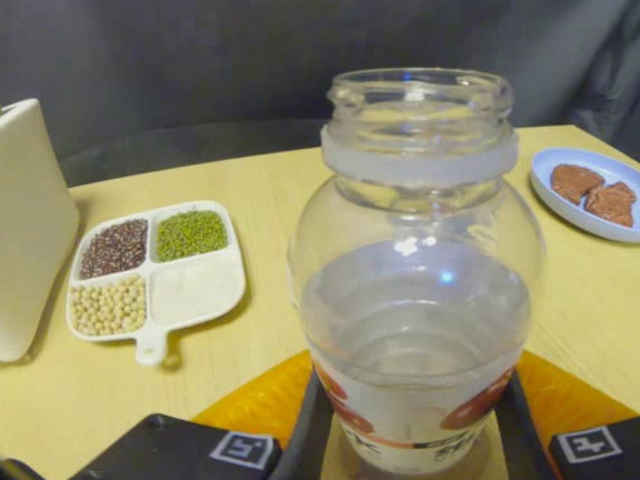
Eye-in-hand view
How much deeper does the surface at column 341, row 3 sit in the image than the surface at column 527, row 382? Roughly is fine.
33 centimetres
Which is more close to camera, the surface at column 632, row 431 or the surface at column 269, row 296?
the surface at column 632, row 431
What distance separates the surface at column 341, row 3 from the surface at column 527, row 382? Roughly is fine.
56 centimetres
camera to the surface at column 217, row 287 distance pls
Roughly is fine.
24 centimetres
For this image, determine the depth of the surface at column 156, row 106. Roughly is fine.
49 centimetres
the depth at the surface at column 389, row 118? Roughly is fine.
7 centimetres
